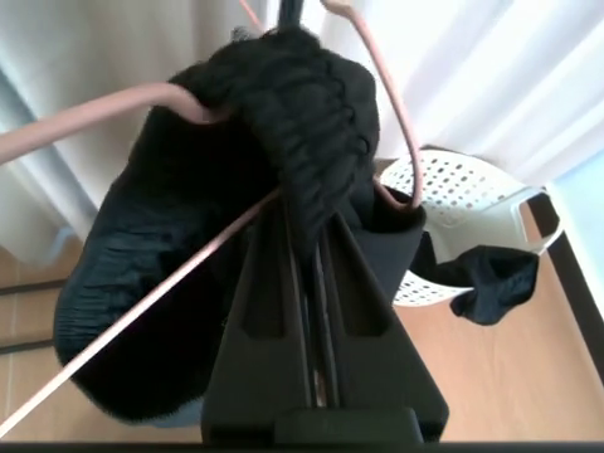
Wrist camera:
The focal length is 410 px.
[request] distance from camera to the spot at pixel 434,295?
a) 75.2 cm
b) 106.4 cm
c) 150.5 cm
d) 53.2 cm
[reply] b
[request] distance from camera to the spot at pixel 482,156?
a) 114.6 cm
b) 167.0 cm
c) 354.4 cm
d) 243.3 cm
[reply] a
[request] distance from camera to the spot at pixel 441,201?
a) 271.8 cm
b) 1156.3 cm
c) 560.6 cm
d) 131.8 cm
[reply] d
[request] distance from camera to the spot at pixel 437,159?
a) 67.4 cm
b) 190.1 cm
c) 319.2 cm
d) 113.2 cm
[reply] d
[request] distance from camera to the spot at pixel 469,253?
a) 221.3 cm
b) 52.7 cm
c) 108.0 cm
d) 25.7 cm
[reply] c
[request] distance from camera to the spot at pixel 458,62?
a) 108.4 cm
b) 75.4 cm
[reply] b
